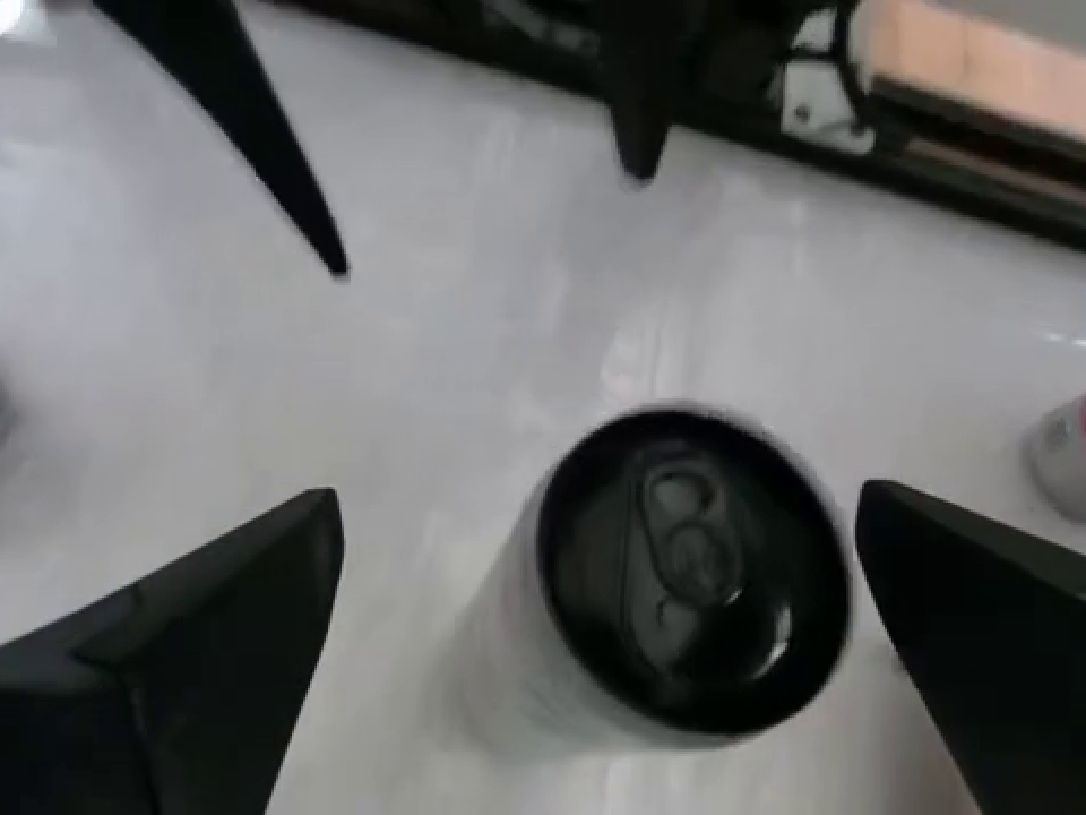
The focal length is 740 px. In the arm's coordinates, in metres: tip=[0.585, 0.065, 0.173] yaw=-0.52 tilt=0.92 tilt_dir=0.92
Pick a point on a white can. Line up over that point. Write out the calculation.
White can: at (605, 598)
Where the gripper would land: (581, 555)
Error right in the picture ≈ 0.004 m
Error up in the picture ≈ -0.007 m
Picture right, in the arm's axes = (cos(yaw), sin(yaw)) = (cos(-0.52), sin(-0.52)) = (0.868, -0.497)
Picture up, in the arm's axes = (-sin(yaw), cos(yaw)) = (0.497, 0.868)
Move = error right × picture right + error up × picture up = 0.004 × (0.868, -0.497) + (-0.007) × (0.497, 0.868) = (0.000, -0.008) m
Target = tip + move = (0.585, 0.065) + (0.000, -0.008) = (0.585, 0.057) m
Length of the move = √(0.000² + (-0.008)²) = 0.008 m
Already lined up (within 0.02 m)? 0.008 < 0.02, so yes
